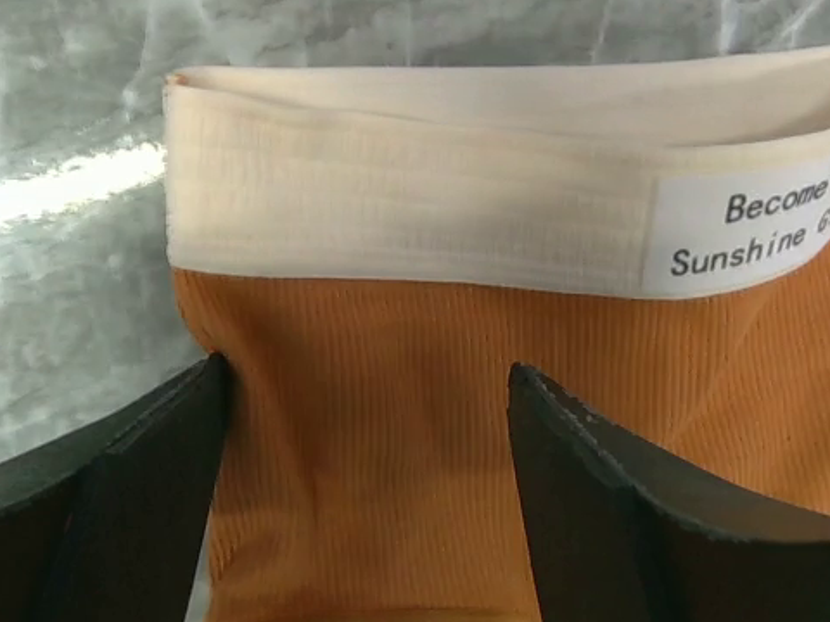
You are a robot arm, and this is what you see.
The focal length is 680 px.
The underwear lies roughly 7.9 centimetres from the fingertips.
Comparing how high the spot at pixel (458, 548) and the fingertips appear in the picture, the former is lower.
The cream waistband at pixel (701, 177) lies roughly 8.3 centimetres from the fingertips.
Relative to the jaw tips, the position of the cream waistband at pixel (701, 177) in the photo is higher.
